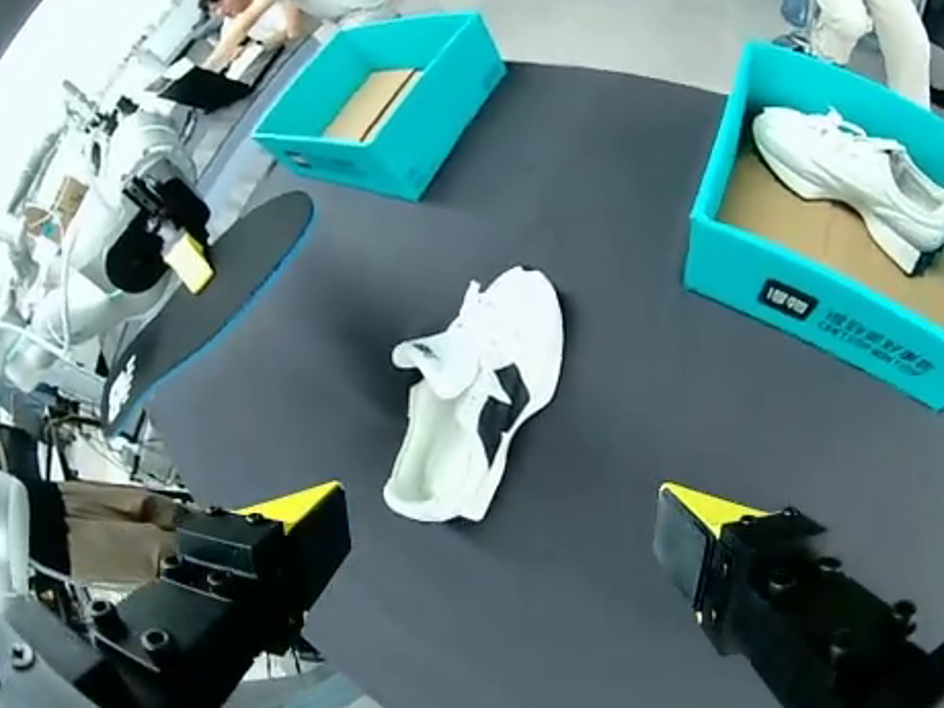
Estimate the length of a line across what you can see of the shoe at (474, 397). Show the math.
Real size ≈ 24.6 cm
Opposite edges: (467, 519), (481, 289)
Apparent size = √((481 − 467)² + (519 − 289)²) = 230 px
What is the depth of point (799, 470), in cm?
35.2
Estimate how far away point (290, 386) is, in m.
0.600
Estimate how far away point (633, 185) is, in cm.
50.9
